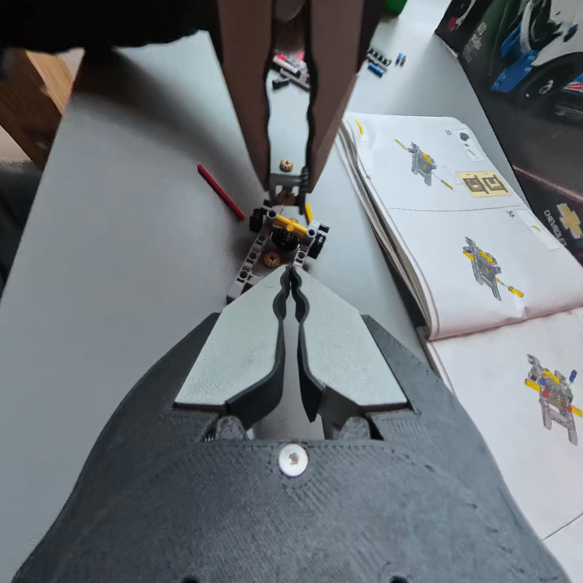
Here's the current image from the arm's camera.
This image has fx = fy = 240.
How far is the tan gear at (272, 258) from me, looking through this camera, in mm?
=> 193
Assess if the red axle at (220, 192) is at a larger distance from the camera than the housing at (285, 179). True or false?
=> true
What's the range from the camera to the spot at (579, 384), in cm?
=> 20.2
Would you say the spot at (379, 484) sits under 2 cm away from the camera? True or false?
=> false
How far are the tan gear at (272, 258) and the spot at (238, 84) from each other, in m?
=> 0.106
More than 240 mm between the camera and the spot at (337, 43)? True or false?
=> false
